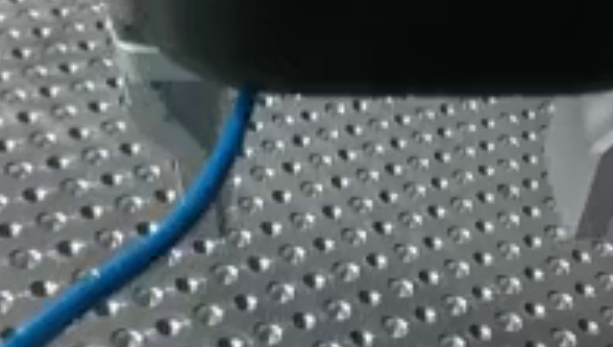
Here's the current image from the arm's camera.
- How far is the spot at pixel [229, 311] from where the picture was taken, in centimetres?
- Looks like 30.8 centimetres.
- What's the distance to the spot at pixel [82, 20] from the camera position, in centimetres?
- The camera is 42.7 centimetres from the spot at pixel [82, 20].
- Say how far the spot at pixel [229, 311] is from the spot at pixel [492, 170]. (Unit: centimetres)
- Looks like 15.6 centimetres.
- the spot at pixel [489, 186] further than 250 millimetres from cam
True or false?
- true
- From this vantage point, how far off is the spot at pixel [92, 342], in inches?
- It's about 11.2 inches away.
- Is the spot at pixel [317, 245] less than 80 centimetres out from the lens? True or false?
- true
